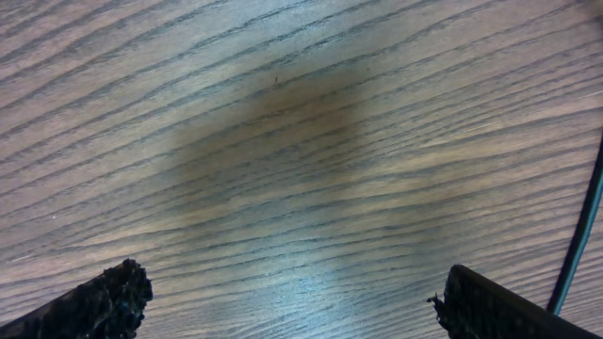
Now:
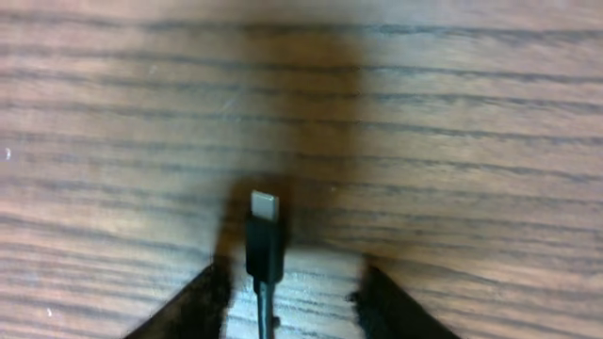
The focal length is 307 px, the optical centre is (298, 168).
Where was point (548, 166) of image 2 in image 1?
[156, 152]
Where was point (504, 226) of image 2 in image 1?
[161, 194]
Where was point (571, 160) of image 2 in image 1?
[164, 144]
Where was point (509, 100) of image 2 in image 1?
[107, 131]
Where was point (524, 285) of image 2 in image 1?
[203, 222]
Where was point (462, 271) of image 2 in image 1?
[161, 229]
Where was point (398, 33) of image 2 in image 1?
[28, 127]
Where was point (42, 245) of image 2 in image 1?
out of view
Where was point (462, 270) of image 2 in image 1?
[161, 229]
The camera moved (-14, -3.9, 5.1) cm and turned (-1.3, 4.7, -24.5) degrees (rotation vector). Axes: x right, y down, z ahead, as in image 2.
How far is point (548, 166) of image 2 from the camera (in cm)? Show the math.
Match in image 1: (156, 152)
Lens distortion: small
Corrected for the turn = (156, 152) rotated by (1.3, -4.7, 24.5) degrees = (146, 79)
Shift in x = 146 − 548 = -402 px
Pixels from centre = 146 − 298 = -152 px
Depth = (focal length × move right − pixels from centre × move ahead) ÷ shift = (307 × (-14) − (-152) × 5.1) ÷ (-402) = (-4298 − (-775.2)) ÷ (-402) = -3522.8 ÷ (-402) = 8.8 cm
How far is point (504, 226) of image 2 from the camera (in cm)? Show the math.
Match in image 1: (161, 194)
Lens distortion: small
Corrected for the turn = (161, 194) rotated by (1.3, -4.7, 24.5) degrees = (133, 121)
Shift in x = 133 − 504 = -371 px
Pixels from centre = 133 − 298 = -165 px
Depth = (focal length × move right − pixels from centre × move ahead) ÷ shift = (307 × (-14) − (-165) × 5.1) ÷ (-371) = (-4298 − (-841.5)) ÷ (-371) = -3456.5 ÷ (-371) = 9.3 cm
